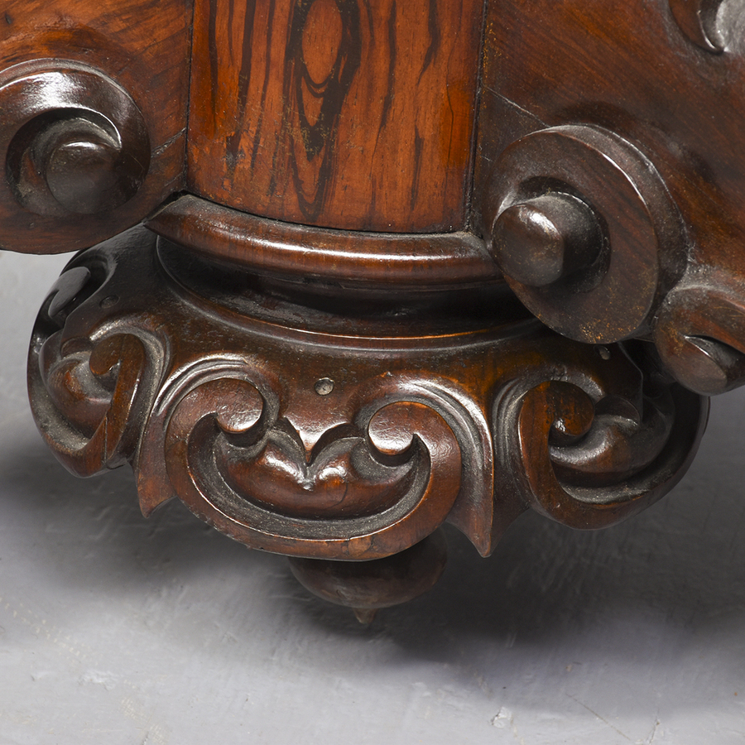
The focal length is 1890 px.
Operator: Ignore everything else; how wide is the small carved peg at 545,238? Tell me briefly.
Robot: That'd be about 27 mm.
